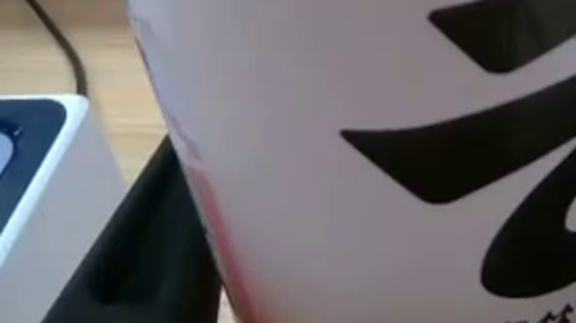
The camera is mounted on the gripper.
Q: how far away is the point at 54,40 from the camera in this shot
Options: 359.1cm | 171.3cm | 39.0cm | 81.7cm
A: 39.0cm
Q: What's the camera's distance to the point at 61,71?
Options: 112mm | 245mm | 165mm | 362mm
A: 362mm
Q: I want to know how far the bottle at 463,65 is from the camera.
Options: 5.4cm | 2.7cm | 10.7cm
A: 5.4cm
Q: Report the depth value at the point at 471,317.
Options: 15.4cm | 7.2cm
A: 7.2cm
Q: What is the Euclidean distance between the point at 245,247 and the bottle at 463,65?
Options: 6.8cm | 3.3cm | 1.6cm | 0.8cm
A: 3.3cm
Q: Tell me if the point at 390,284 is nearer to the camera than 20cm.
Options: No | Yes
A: Yes
